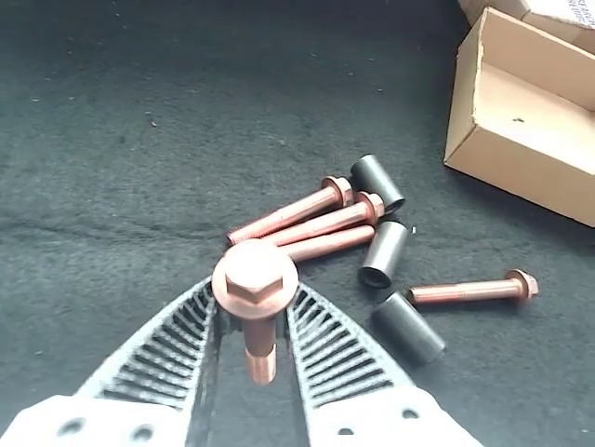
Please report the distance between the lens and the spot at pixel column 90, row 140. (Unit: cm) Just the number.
21.4
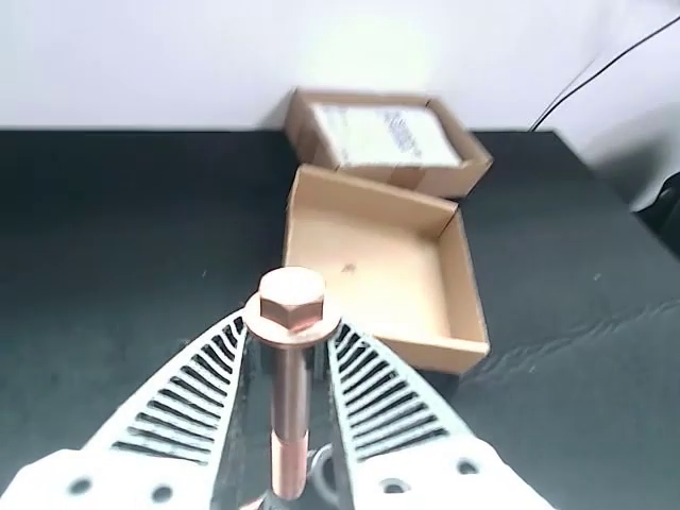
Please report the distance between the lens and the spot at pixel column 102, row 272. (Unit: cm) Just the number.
34.0
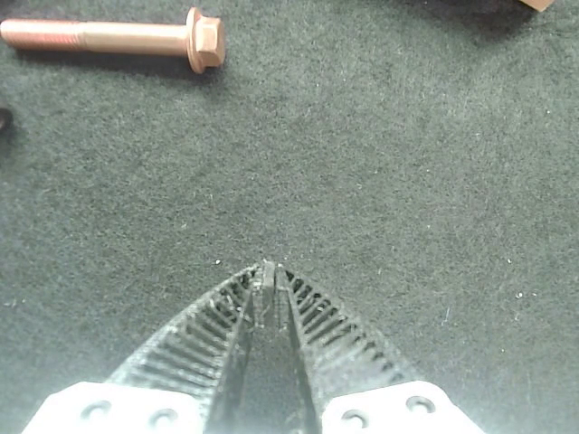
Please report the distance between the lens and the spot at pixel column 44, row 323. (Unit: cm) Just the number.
13.7
